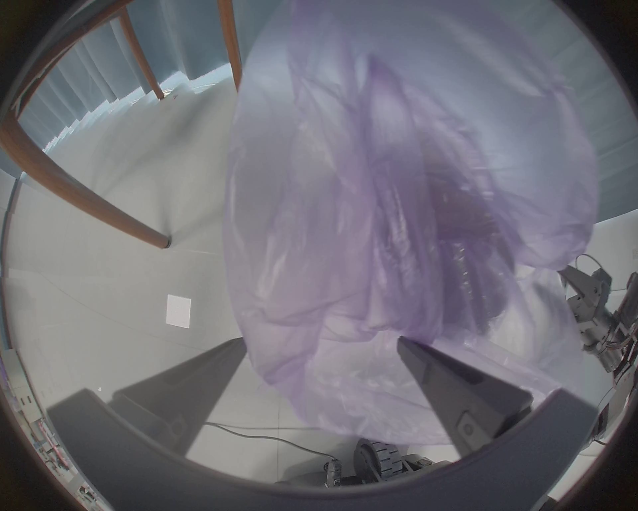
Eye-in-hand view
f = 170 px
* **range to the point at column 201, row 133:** 32 centimetres
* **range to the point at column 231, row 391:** 28 centimetres
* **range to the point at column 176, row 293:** 28 centimetres
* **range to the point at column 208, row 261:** 30 centimetres
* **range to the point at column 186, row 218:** 30 centimetres
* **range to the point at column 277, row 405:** 29 centimetres
